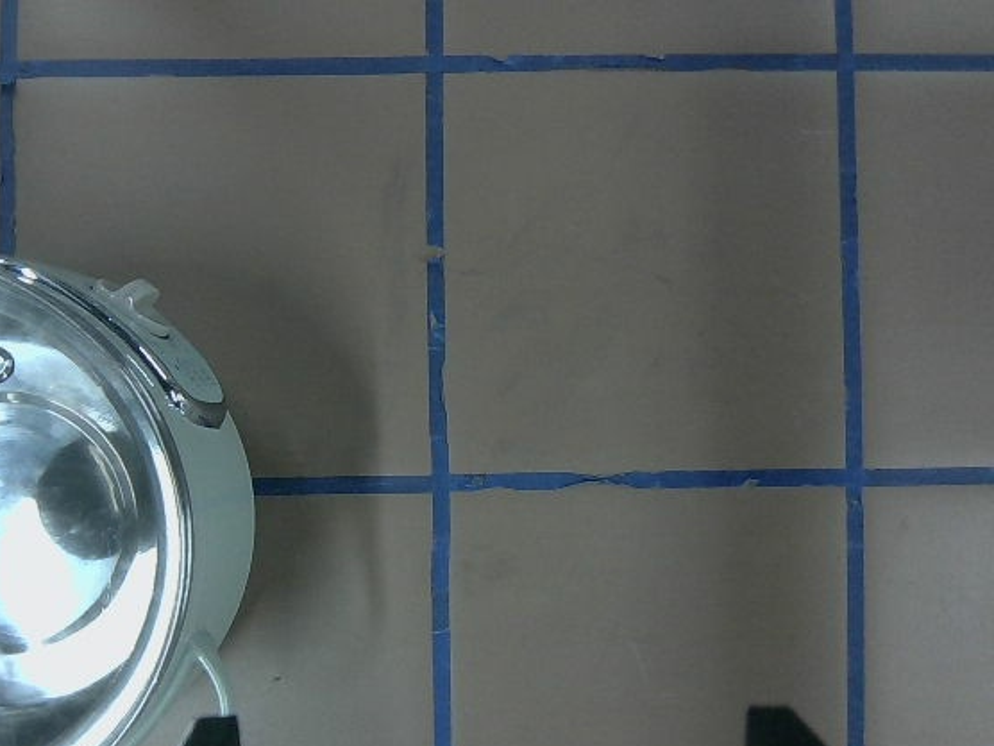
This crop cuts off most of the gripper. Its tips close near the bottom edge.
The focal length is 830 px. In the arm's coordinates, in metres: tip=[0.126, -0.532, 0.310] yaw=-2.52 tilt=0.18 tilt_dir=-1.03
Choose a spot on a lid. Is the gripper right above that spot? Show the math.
Lid: pixel (49, 593)
Spot straight below the gripper: (442, 567)
Error right in the picture ≈ -0.192 m
Error up in the picture ≈ -0.002 m
Picture right, in the arm's axes = (cos(yaw), sin(yaw)) = (cos(-2.52), sin(-2.52)) = (-0.813, -0.582)
Picture up, in the arm's axes = (-sin(yaw), cos(yaw)) = (0.582, -0.813)
Move = error right × picture right + error up × picture up = -0.192 × (-0.813, -0.582) + (-0.002) × (0.582, -0.813) = (0.155, 0.113) m
Target = tip + move = (0.126, -0.532) + (0.155, 0.113) = (0.281, -0.419) m
Length of the move = √(0.155² + 0.113²) = 0.192 m
Lined up (within 0.02 m)? 0.192 ≥ 0.02, so no
